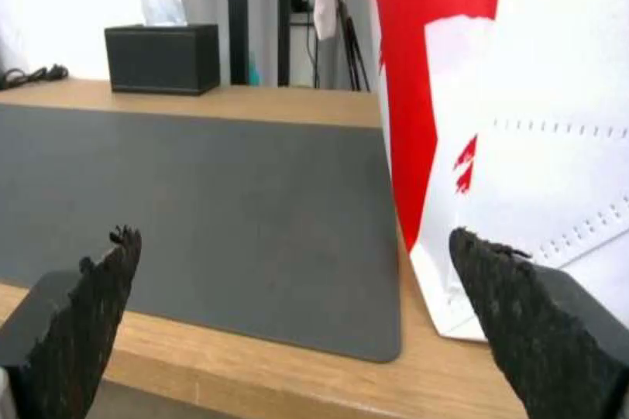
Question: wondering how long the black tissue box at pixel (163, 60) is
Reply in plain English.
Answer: The physical length of the black tissue box at pixel (163, 60) comes to roughly 22.8 cm.

